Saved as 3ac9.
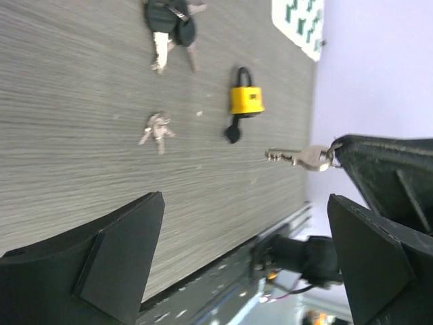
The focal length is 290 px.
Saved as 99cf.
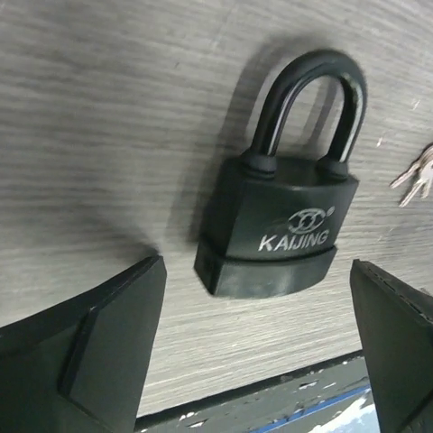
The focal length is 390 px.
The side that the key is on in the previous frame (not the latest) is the right.
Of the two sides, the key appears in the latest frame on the right.
